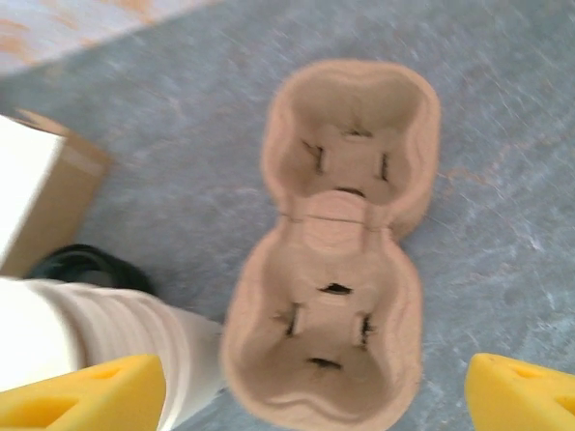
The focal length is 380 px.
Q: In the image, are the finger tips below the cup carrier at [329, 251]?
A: yes
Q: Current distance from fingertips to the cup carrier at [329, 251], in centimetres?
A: 12 centimetres
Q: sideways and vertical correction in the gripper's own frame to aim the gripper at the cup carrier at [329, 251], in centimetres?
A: right by 1 centimetre, then down by 3 centimetres
